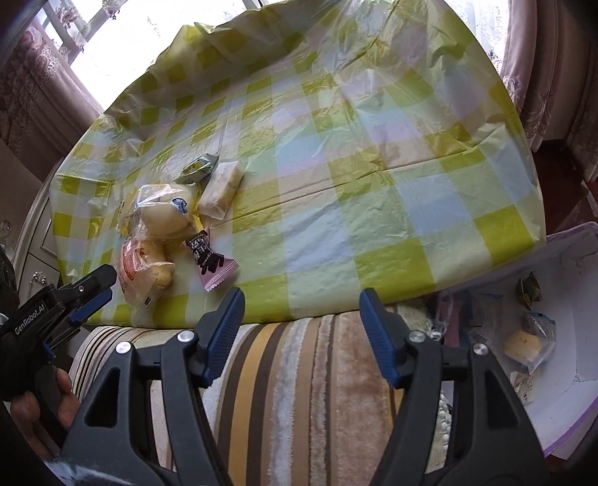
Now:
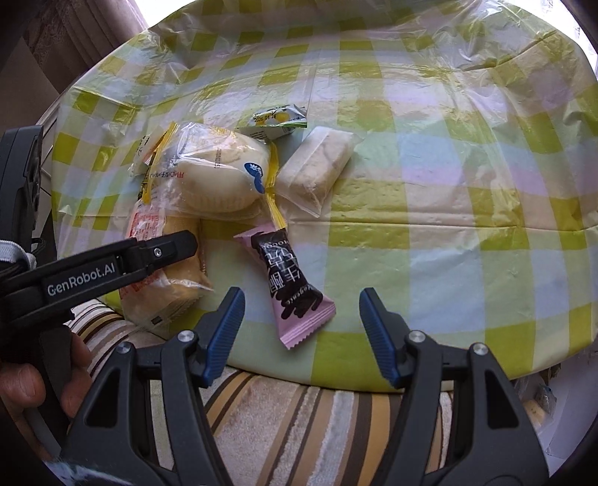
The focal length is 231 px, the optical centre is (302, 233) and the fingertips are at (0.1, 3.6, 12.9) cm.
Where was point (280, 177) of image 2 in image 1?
[200, 202]
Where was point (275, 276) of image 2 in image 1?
[196, 254]
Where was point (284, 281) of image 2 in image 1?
[200, 254]
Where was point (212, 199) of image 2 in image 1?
[162, 225]
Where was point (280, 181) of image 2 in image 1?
[200, 205]
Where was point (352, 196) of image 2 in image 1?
[245, 199]
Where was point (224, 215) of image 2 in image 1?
[174, 234]
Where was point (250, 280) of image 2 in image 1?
[193, 268]
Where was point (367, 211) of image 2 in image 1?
[254, 205]
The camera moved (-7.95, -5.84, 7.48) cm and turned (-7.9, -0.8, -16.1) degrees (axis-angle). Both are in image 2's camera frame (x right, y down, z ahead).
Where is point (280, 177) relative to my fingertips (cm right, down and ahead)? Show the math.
In image 1: (200, 202)
Lens distortion: too large to triangulate
Depth ≈ 16.5 cm
Right of the camera = (x - centre x) · depth / focal length = (280 - 302) · 16.5 / 231 = -1.6 cm
Down from the camera = (y - centre y) · depth / focal length = (177 - 233) · 16.5 / 231 = -4.0 cm
Offset = (right, down, depth) - fingertips = (-1.6, -4.0, 16.5) - (0.1, 3.6, 12.9) = (-1.7, -7.6, 3.6) cm
Between the fingers? no
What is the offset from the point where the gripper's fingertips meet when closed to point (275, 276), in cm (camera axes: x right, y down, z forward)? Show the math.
In image 1: (196, 254)
Lens distortion: small
Without the rotation = (196, 254) rotated by (7.9, 0.8, 16.1) degrees = (202, 193)
Shift in y = 193 - 276 = -83 px
Pixels from centre = 193 - 233 = -40 px
Depth = (focal length · move down - pixels from centre · move ahead) / shift = (231 · (-5.84) - (-40) · 7.48) / (-83) = (-1349.04 - (-299.2)) / (-83) = -1049.84 / (-83) = 12.6 cm
Right of the camera = (x - centre x) · depth / focal length = (275 - 302) · 12.6 / 231 = -1.5 cm
Down from the camera = (y - centre y) · depth / focal length = (276 - 233) · 12.6 / 231 = 2.3 cm
Offset = (right, down, depth) - fingertips = (-1.5, 2.3, 12.6) - (0.1, 3.6, 12.9) = (-1.6, -1.3, -0.3) cm
Between the fingers? maybe
